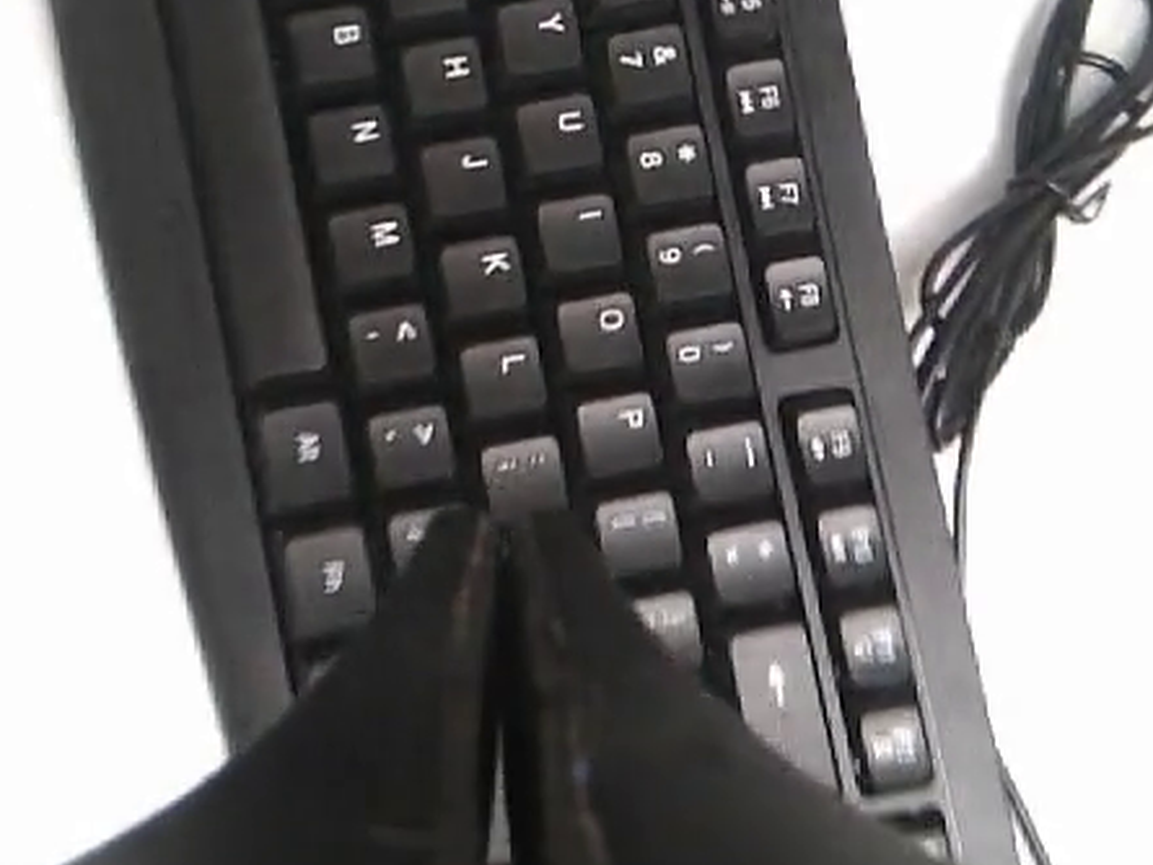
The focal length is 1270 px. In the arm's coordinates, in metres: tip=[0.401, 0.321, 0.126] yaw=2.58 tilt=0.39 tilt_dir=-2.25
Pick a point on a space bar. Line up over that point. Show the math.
Space bar: at (211, 1)
Where the gripper would land: (452, 503)
Error right in the image: about -0.046 m
Error up in the image: about 0.093 m
Image right, in the arm's axes = (cos(yaw), sin(yaw)) = (cos(2.58), sin(2.58)) = (-0.846, 0.533)
Image up, in the arm's axes = (-sin(yaw), cos(yaw)) = (-0.533, -0.846)
Move = error right * image right + error up * image up = -0.046 * (-0.846, 0.533) + 0.093 * (-0.533, -0.846) = (-0.011, -0.103) m
Target = tip + move = (0.401, 0.321) + (-0.011, -0.103) = (0.390, 0.218) m
Length of the move = sqrt((-0.011)^2 + (-0.103)^2) = 0.104 m
Lined up to begin with (within 0.02 m)? 0.104 >= 0.02, so no
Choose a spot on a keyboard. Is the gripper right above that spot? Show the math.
Keyboard: at (465, 99)
Where the gripper would land: (452, 503)
Error right in the image: about 0.001 m
Error up in the image: about 0.076 m
Image right, in the arm's axes = (cos(yaw), sin(yaw)) = (cos(2.58), sin(2.58)) = (-0.846, 0.533)
Image up, in the arm's axes = (-sin(yaw), cos(yaw)) = (-0.533, -0.846)
Move = error right * image right + error up * image up = 0.001 * (-0.846, 0.533) + 0.076 * (-0.533, -0.846) = (-0.041, -0.064) m
Target = tip + move = (0.401, 0.321) + (-0.041, -0.064) = (0.360, 0.257) m
Length of the move = sqrt((-0.041)^2 + (-0.064)^2) = 0.076 m
Lined up (within 0.02 m)? 0.076 >= 0.02, so no
